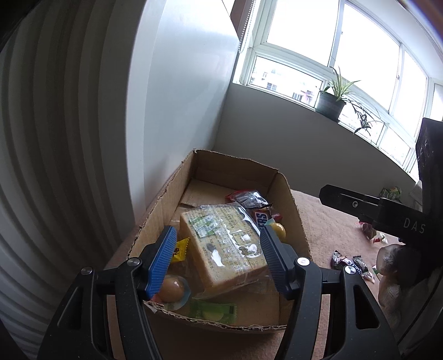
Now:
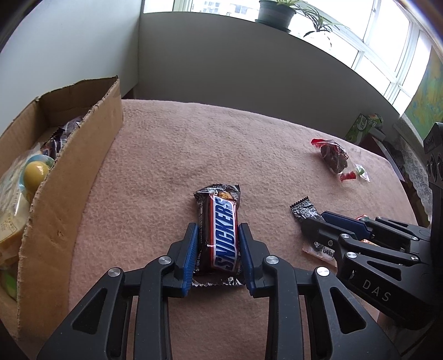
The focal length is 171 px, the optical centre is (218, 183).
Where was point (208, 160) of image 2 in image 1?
[321, 232]
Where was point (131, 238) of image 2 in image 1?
hidden
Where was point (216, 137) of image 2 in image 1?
[319, 218]
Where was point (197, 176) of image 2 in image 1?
[320, 240]
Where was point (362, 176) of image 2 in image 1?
[383, 240]
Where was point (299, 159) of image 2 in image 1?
[353, 232]
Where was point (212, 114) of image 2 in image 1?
[311, 202]
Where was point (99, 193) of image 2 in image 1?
hidden
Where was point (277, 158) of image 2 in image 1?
[345, 232]
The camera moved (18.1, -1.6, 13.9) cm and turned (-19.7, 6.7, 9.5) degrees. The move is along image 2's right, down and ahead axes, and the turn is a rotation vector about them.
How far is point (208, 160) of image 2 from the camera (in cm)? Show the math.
Same point in image 1: (321, 232)
Lens distortion: too large to triangulate
Depth: about 17.2 cm
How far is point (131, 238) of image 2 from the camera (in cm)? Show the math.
Same point in image 1: hidden, so can't triangulate
Depth: about 11.0 cm
